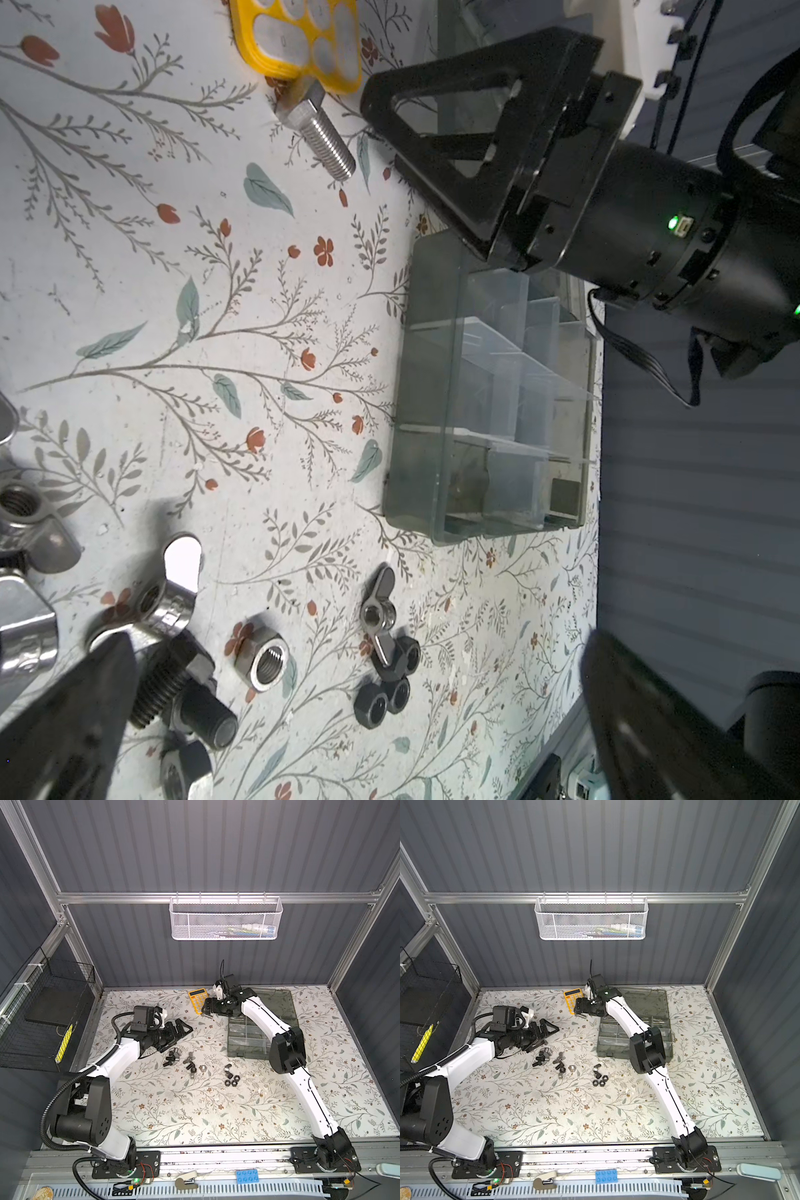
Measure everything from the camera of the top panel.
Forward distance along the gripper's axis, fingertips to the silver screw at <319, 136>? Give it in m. 0.215 m.
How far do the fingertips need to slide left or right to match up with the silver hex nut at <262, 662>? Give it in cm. Left: 4.6 cm.
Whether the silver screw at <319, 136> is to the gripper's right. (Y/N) N.
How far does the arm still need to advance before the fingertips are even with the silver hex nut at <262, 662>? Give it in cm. 8.6 cm.
